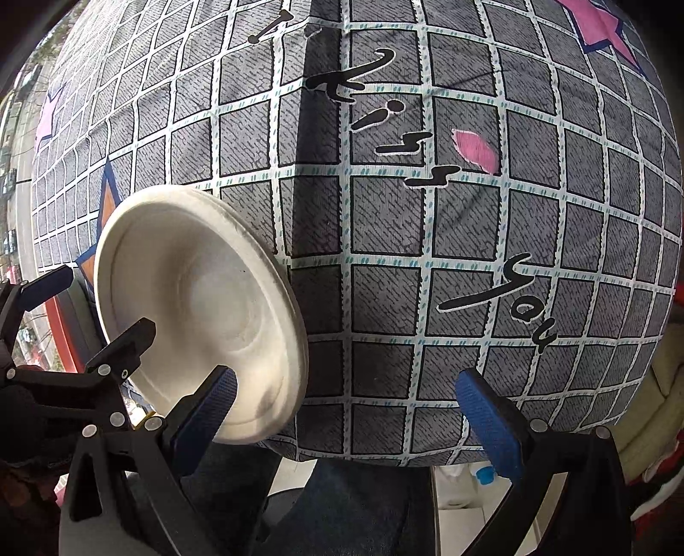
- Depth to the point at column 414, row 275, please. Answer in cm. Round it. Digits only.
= 16
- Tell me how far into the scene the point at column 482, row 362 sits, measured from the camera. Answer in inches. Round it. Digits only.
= 7
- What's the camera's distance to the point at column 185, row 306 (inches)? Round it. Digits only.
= 7
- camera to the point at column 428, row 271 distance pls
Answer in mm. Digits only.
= 160
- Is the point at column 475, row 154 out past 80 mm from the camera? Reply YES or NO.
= YES.
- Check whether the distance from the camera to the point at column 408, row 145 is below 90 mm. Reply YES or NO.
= NO.
